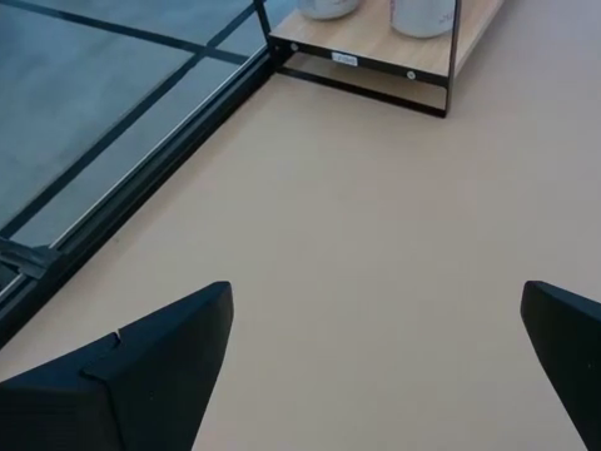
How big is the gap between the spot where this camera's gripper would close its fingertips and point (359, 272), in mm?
201

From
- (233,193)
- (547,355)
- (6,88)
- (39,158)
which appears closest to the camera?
(547,355)

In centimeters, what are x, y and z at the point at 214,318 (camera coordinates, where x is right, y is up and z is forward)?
(-2.0, -2.2, 9.7)

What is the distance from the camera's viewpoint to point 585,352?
0.08m

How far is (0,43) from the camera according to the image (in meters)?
2.43

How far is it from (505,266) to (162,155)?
318 millimetres

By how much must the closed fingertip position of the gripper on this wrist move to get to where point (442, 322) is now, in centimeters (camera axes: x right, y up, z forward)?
(7.8, -4.7, 16.6)

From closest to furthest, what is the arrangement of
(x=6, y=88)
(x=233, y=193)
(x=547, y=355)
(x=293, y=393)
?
(x=547, y=355) < (x=293, y=393) < (x=233, y=193) < (x=6, y=88)

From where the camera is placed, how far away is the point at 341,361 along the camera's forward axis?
274 mm

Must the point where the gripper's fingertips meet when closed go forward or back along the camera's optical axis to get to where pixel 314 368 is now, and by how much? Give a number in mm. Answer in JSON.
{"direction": "forward", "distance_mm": 167}

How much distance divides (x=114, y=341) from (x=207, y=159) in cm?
34.6

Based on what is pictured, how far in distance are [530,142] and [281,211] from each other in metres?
0.23

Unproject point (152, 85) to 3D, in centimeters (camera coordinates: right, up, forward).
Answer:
(-67.1, 63.7, 192.5)

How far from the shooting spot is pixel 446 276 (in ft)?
0.96

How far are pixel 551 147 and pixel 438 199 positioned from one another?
4.61 inches

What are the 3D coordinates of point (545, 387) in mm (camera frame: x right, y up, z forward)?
(153, -102, 237)

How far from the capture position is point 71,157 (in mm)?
1746

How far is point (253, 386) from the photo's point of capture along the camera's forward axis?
0.911 feet

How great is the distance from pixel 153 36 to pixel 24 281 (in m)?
2.16

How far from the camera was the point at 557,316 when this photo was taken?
0.09 metres

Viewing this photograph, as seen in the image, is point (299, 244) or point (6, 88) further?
point (6, 88)

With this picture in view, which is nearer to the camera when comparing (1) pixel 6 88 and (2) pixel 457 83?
(2) pixel 457 83

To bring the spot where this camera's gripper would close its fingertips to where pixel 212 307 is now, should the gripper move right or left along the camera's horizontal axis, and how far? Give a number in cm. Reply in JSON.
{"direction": "left", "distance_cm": 4.1}

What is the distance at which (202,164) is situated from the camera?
40.2 centimetres

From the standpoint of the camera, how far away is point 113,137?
176.9 cm

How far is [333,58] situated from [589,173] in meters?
0.25

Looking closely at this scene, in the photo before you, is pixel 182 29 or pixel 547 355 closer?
pixel 547 355
